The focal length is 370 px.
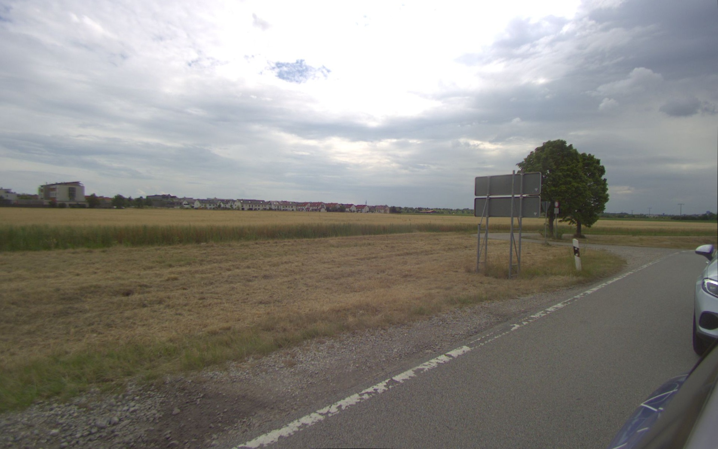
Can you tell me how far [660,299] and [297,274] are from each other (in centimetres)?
806

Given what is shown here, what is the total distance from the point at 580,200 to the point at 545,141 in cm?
583

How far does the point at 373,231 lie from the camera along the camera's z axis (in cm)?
2896

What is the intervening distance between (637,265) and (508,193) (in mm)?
5707

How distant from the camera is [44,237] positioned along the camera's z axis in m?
14.2

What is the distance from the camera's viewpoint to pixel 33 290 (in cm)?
704

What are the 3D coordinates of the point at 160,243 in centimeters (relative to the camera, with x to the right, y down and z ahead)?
(-885, 101, 1698)

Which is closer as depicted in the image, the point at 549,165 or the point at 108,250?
the point at 108,250

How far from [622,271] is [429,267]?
5.57 metres

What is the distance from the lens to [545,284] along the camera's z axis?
326 inches

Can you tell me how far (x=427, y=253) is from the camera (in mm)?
16324

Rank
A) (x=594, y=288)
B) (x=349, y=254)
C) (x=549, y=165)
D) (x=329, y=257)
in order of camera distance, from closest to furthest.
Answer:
(x=594, y=288), (x=329, y=257), (x=349, y=254), (x=549, y=165)

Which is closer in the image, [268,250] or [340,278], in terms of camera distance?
[340,278]

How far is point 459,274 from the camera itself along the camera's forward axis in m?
10.3

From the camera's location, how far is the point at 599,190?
35.0m

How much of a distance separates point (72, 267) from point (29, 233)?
5754 millimetres

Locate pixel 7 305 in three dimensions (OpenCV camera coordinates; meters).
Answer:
(-5.63, 1.33, 6.03)

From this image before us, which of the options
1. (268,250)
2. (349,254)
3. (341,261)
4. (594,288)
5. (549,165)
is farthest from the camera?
(549,165)

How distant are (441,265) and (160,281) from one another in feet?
27.5

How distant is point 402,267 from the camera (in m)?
11.9

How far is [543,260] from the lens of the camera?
43.8ft

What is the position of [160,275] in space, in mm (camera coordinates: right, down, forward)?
(-4835, 1323, 9284)

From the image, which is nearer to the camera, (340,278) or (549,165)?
(340,278)
